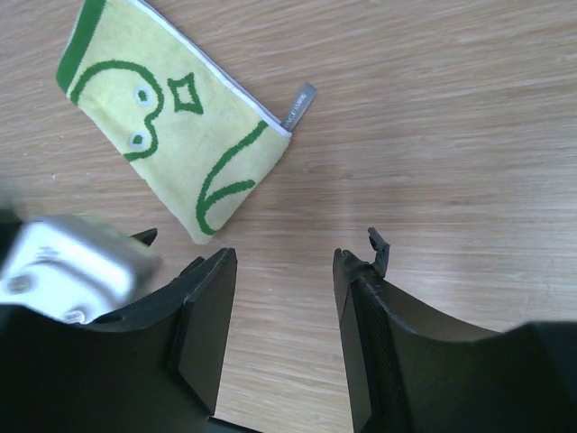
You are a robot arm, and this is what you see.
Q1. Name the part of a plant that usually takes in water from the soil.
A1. the roots

Q2. With 6 inches more along my pointing direction, would I still be short of the towel at (176,126)?
A2. yep

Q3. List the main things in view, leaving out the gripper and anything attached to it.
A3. patterned towel, wood-grain surface

Q4. left or right for the towel at (176,126)
A4. left

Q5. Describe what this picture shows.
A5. A gripper is held open over a wood-grain surface where a pale yellow towel with green markings lies folded.

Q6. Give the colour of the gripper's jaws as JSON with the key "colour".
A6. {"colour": "black"}

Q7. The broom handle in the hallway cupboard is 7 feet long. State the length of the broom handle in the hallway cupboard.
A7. The broom handle is 7 feet long.

